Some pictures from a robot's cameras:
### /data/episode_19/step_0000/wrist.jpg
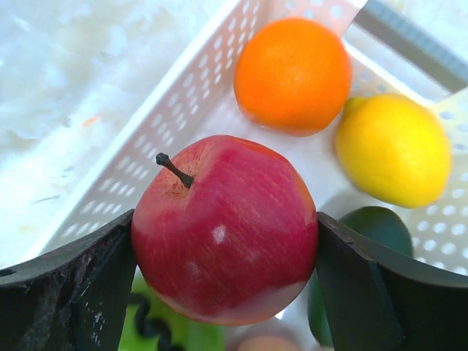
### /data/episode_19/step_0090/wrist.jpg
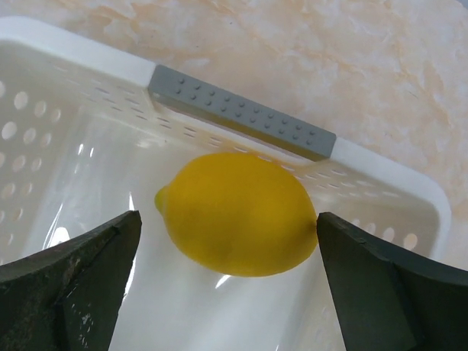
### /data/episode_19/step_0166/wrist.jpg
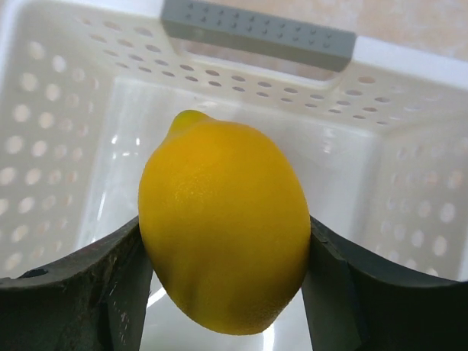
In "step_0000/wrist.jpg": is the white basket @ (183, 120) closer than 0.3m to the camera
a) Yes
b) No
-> a
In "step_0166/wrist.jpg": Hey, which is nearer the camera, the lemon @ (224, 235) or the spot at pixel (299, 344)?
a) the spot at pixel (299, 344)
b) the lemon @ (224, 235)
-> b
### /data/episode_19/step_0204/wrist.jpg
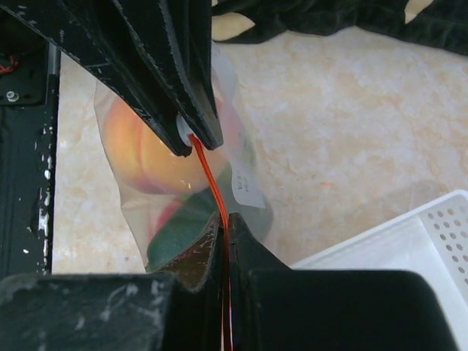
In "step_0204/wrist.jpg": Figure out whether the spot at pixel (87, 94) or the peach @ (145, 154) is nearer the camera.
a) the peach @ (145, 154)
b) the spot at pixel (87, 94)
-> a
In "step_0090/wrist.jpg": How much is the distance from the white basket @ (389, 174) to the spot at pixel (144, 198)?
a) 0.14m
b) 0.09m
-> a
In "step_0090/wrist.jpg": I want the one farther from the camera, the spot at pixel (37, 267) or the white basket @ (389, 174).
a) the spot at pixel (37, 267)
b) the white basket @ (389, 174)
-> b
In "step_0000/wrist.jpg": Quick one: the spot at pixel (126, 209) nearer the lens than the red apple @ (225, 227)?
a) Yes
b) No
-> b
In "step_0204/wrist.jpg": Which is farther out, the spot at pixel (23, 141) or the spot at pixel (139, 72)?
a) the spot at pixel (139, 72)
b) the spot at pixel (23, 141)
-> b
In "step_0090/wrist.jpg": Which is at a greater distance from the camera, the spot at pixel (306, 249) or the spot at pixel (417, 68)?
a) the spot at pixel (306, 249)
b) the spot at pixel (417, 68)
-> b
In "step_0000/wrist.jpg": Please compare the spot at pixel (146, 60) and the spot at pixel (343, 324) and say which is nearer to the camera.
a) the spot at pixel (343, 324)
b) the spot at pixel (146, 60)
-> a
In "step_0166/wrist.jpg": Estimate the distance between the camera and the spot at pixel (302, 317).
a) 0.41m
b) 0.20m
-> b
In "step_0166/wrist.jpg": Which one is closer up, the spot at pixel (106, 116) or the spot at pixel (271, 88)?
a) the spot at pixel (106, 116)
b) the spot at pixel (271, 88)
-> b
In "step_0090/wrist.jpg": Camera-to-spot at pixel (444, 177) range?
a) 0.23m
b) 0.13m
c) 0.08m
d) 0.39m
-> a
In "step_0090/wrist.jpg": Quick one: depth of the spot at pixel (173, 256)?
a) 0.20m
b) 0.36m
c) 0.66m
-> a
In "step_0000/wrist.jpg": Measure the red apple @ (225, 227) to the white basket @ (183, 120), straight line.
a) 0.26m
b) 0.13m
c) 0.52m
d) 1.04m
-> b
